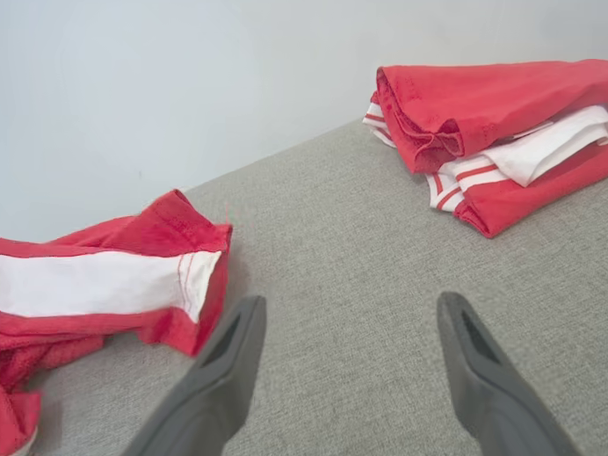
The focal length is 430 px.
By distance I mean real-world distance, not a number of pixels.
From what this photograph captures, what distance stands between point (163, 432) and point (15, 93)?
24.39 inches

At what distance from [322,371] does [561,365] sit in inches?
4.00

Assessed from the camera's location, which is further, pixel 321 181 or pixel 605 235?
pixel 321 181

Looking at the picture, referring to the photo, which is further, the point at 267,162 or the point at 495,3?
the point at 495,3

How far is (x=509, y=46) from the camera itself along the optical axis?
598 mm

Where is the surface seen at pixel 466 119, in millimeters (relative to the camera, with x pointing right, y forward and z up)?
(93, 245, 62)

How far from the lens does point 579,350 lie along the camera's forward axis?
15.2 centimetres

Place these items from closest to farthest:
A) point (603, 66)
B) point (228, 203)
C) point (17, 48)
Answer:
1. point (603, 66)
2. point (228, 203)
3. point (17, 48)

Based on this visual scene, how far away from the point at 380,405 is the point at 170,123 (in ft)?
1.704

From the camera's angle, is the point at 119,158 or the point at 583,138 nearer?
the point at 583,138

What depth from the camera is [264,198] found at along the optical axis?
0.362 meters

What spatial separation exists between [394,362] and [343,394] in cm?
2.6

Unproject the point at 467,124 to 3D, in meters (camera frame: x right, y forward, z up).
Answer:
(0.093, 0.243, 0.059)

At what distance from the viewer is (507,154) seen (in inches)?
9.26

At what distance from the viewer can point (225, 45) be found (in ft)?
1.876

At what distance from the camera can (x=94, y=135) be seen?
23.66 inches

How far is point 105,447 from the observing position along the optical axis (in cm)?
20.2

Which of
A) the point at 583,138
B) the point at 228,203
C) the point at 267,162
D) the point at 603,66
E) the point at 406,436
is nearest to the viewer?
the point at 406,436

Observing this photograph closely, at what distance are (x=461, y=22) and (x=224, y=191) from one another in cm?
39.9

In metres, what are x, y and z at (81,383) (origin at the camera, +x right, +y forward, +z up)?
(-0.123, 0.244, -0.086)

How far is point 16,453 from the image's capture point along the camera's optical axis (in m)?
0.208

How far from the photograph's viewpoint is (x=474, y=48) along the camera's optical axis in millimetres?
595

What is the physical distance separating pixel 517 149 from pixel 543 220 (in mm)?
43
